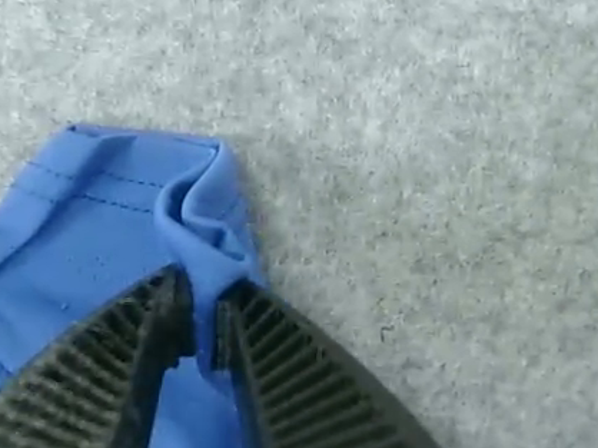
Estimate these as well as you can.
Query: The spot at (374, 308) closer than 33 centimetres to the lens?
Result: Yes.
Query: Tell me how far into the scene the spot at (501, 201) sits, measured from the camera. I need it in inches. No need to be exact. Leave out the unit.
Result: 6
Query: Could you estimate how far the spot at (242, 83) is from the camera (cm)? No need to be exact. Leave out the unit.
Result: 16
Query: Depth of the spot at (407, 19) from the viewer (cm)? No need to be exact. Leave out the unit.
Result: 16
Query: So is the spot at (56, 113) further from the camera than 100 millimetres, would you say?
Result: Yes.
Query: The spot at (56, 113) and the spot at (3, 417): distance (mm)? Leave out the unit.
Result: 86
